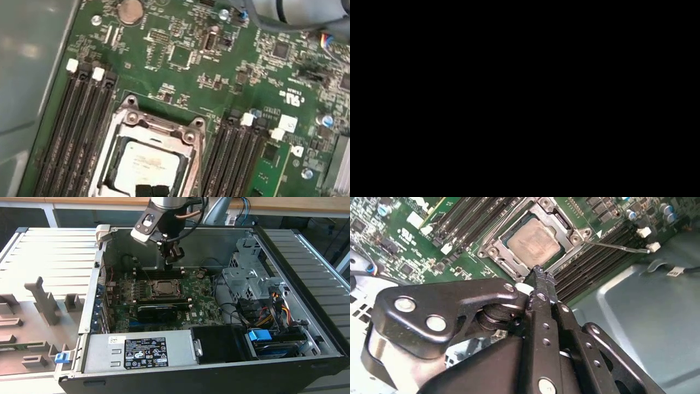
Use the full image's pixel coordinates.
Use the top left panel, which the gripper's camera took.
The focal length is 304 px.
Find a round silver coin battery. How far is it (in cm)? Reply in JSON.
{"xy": [130, 10], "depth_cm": 23.5}
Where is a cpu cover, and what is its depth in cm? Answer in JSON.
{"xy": [159, 124], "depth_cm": 23.2}
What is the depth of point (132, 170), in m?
0.229
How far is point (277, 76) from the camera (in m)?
0.237
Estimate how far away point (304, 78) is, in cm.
23.6
